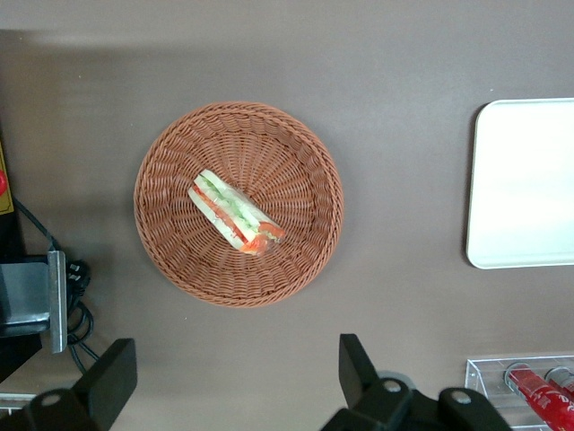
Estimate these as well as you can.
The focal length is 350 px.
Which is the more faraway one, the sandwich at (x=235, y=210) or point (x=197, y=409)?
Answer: point (x=197, y=409)
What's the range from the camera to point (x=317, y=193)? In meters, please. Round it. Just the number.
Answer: 0.52
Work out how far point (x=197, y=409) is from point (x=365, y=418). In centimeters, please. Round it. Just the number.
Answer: 63
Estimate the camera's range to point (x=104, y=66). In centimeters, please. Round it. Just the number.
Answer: 50
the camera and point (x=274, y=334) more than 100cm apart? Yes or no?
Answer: No.
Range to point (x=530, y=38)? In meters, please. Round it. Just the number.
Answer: 0.51
